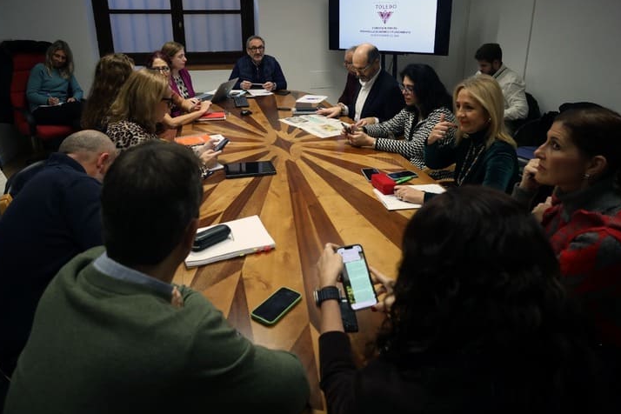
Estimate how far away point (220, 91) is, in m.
3.907
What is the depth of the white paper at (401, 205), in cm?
184.5
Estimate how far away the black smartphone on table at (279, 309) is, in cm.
118.2
